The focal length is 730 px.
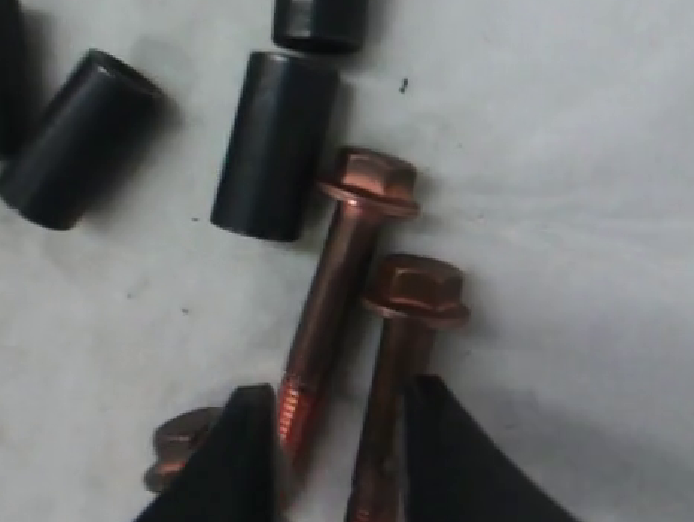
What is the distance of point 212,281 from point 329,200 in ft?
0.11

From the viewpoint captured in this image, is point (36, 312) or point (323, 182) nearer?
point (323, 182)

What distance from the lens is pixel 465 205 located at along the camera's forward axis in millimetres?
155

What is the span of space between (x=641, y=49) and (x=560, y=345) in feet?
0.20

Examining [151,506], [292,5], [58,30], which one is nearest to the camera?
[151,506]

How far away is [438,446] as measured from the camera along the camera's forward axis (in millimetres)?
97

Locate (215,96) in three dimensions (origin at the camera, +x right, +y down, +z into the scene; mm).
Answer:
(-30, -37, 163)

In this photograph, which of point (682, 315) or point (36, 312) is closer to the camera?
point (682, 315)

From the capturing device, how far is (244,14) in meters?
0.16

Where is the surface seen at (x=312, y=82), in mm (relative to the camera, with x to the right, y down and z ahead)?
(-7, -35, 144)

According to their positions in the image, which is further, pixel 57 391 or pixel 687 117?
pixel 57 391

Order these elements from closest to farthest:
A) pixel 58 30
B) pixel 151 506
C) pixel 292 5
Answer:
pixel 151 506 < pixel 292 5 < pixel 58 30

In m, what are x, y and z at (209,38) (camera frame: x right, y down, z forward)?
(-0.031, -0.050, 0.163)

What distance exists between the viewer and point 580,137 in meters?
0.15

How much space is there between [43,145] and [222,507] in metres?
0.10

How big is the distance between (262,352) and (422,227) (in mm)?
45

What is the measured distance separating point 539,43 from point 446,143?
1.10 inches

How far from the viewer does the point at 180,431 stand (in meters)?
0.16

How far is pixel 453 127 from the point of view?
0.15 meters

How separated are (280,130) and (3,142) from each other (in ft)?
0.21

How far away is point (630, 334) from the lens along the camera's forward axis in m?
0.15

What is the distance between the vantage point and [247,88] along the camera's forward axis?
147 millimetres

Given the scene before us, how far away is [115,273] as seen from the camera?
0.554 ft
